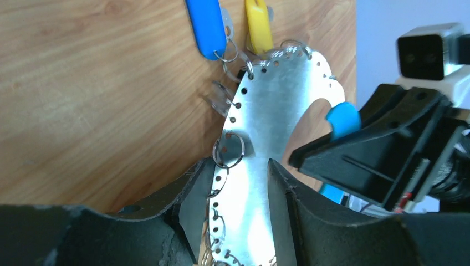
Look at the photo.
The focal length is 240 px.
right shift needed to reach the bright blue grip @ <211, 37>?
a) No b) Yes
a
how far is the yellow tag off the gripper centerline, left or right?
Right by 12 millimeters
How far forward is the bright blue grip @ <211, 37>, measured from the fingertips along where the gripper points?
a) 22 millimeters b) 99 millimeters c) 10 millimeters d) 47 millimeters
d
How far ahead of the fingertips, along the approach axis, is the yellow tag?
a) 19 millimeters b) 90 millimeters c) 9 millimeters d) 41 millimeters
b
